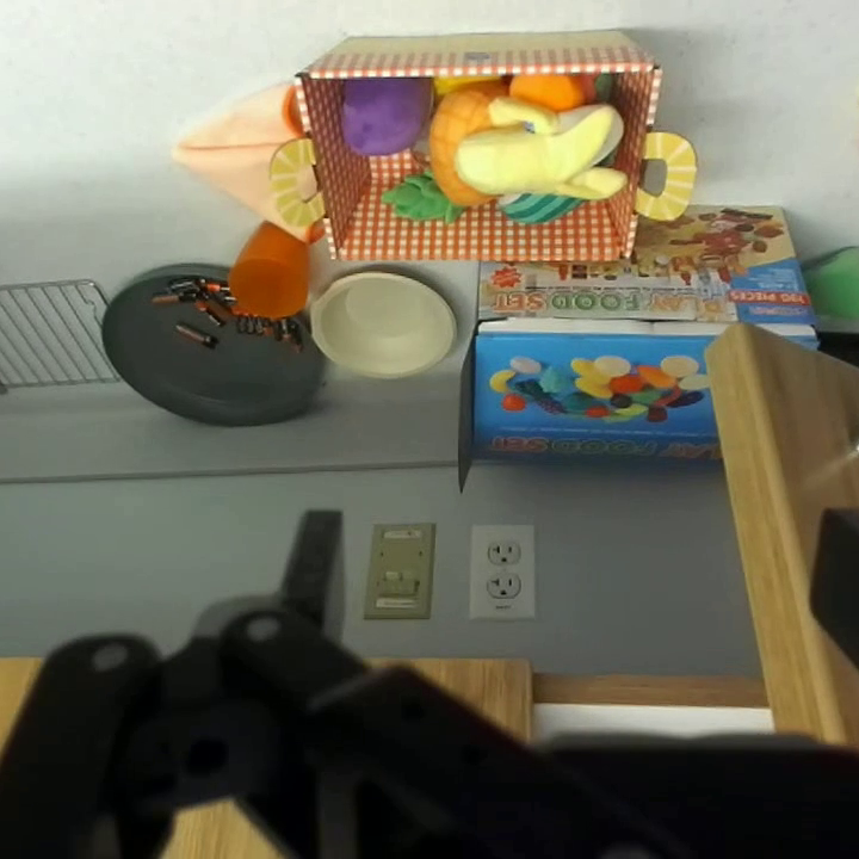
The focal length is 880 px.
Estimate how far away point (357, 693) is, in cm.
9.5
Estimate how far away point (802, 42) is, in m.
0.70
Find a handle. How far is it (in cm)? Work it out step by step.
Pixel: (668, 147)
Edges: (660, 219), (675, 134)
Size in pixels = √((675 - 660)² + (219 - 134)²) = 86 px
True size ≈ 7.1 cm
Distance = focal length · true size / size in pixels = 880 · 7.1 / 86 = 72.7 cm
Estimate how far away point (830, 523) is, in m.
0.15
